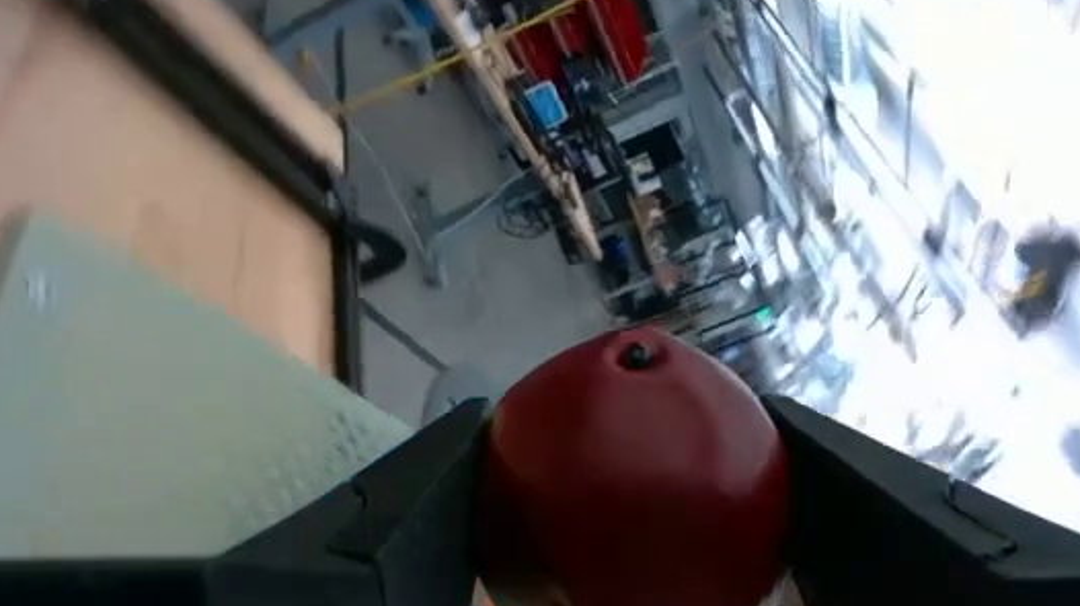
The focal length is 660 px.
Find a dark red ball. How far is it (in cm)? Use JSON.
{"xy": [637, 475], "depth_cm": 8.1}
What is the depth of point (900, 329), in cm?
439.2
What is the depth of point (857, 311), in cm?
478.0
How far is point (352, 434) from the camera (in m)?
0.32
